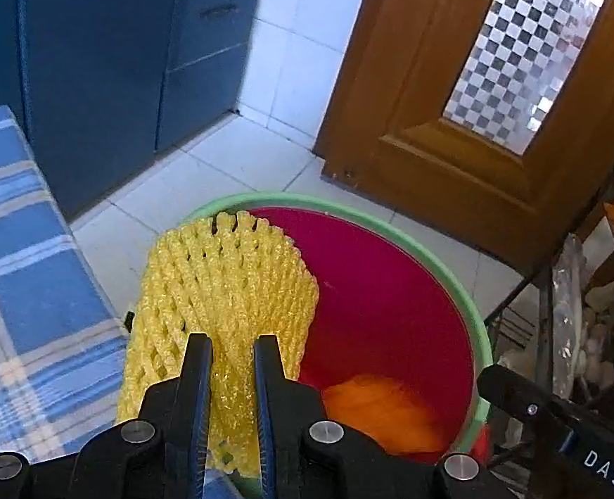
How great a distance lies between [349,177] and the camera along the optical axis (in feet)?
4.030

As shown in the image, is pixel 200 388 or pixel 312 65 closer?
pixel 200 388

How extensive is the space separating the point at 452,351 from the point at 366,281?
0.104m

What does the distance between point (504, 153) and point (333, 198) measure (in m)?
0.498

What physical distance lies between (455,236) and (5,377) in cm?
122.8

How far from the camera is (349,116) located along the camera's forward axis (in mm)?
1106

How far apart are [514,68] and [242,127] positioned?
84.0cm

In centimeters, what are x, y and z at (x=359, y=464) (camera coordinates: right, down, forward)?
(1.1, 3.9, 7.3)

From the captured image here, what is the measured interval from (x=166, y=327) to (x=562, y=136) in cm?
112.9

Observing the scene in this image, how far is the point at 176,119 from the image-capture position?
3.489 feet

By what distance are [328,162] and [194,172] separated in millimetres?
379

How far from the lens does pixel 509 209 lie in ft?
3.690

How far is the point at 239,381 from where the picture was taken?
0.119 metres

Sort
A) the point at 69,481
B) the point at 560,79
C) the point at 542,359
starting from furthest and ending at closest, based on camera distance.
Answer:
the point at 560,79, the point at 542,359, the point at 69,481

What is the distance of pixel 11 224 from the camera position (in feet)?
0.732

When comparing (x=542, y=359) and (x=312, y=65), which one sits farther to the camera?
(x=312, y=65)

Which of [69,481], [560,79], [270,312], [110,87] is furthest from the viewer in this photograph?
[560,79]

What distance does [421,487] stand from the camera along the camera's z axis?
0.070 metres

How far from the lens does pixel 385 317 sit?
397 millimetres

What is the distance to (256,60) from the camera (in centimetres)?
123.3

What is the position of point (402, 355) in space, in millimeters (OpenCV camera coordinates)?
(90, 96, 386)

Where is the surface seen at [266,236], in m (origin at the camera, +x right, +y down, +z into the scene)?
(-0.013, -0.004, 0.143)

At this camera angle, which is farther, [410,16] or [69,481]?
[410,16]
